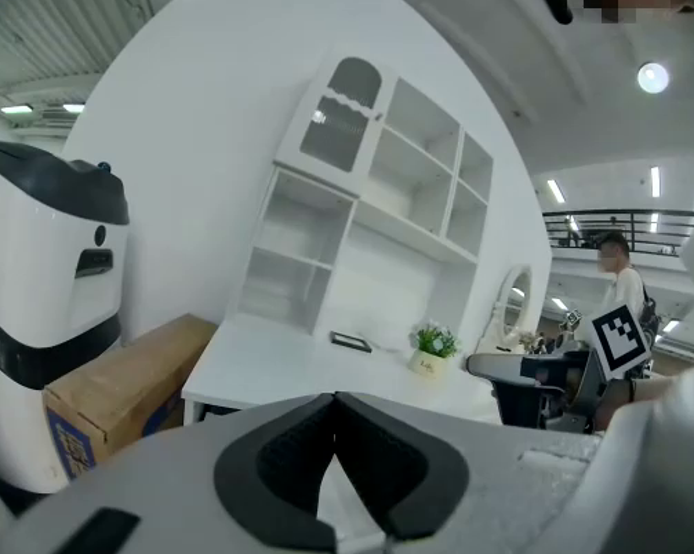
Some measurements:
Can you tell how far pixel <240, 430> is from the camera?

Approx. 2.3 in.

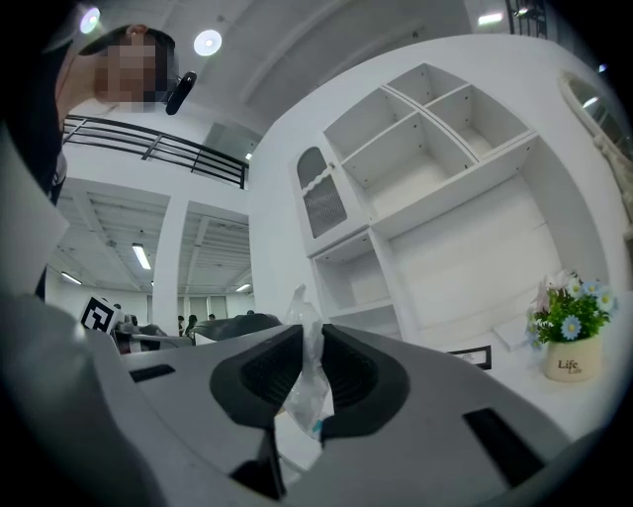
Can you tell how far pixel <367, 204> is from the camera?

Approx. 24.1 in.

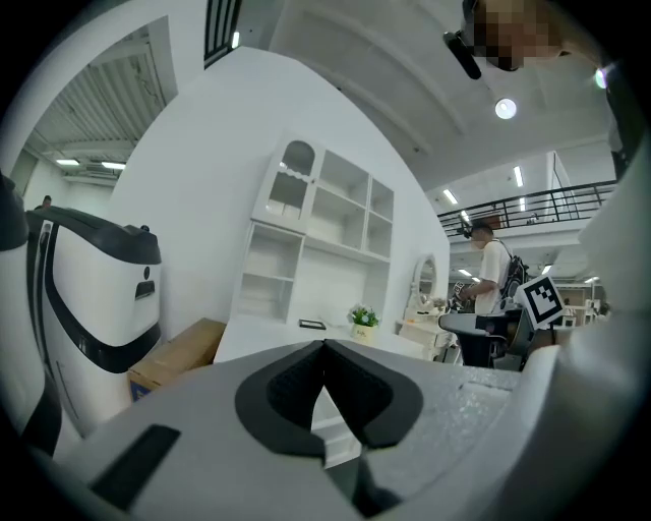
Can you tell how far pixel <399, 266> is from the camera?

Approx. 61.1 in.

